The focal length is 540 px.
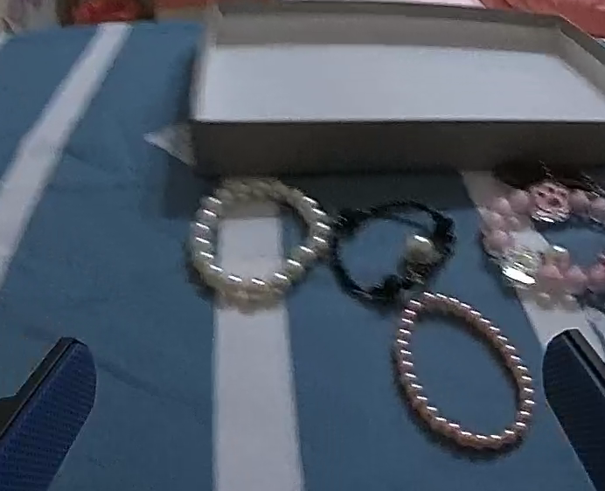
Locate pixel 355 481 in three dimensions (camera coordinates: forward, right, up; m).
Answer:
(0.163, 0.016, -0.077)

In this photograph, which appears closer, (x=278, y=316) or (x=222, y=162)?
(x=278, y=316)

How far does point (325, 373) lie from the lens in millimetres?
195

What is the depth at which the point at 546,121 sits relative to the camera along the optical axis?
27.1cm

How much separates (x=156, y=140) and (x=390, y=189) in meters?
0.138

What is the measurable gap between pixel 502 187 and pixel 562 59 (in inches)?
9.29

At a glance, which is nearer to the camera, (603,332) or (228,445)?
(228,445)

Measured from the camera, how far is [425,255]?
0.760 ft

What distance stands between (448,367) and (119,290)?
0.136 metres

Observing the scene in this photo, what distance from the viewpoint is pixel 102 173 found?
0.279m

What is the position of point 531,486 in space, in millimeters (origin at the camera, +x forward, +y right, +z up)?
(159, 76, -84)

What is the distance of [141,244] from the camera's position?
0.241 meters

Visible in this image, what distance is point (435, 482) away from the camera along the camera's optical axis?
0.162 m

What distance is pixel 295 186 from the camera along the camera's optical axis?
0.277m

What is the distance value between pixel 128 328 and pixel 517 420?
0.150 metres

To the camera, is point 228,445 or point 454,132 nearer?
point 228,445

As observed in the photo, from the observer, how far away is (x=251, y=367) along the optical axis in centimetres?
19.5
